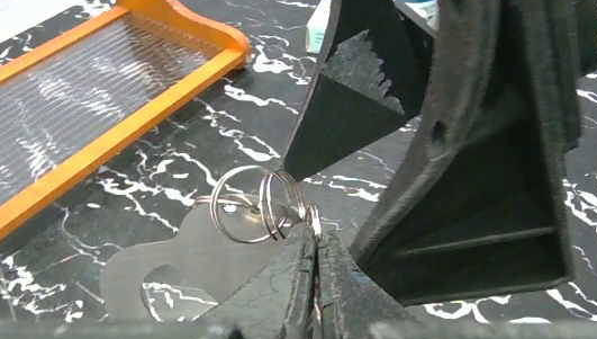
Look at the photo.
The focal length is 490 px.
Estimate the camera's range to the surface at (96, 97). Around 463 millimeters.
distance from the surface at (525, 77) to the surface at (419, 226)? Around 54 millimeters.
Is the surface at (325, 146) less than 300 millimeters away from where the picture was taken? Yes.
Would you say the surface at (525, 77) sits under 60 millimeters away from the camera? No.
